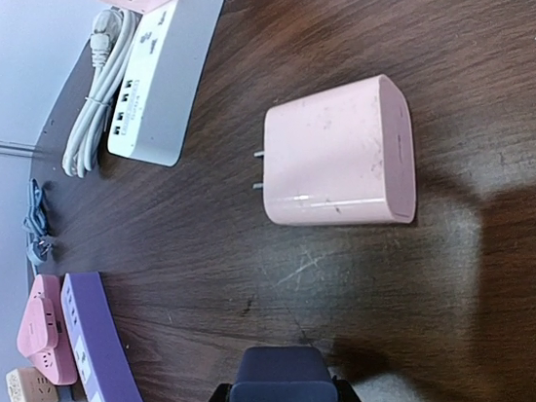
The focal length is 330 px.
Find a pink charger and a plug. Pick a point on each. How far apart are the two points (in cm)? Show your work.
Pink charger: at (339, 166), depth ≈ 8.7 cm
Plug: at (282, 397), depth ≈ 7.7 cm
Offset in the image plane ≈ 6.2 cm
Depth offset = 8.7 - 7.7 = 1.0 cm
Straight-line distance = sqrt(offset in the image plane^2 + depth offset^2) = sqrt(6.2^2 + 1.0^2) = 6.3 cm
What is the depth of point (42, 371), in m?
0.331
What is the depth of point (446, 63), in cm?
9.2
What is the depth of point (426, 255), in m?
0.097
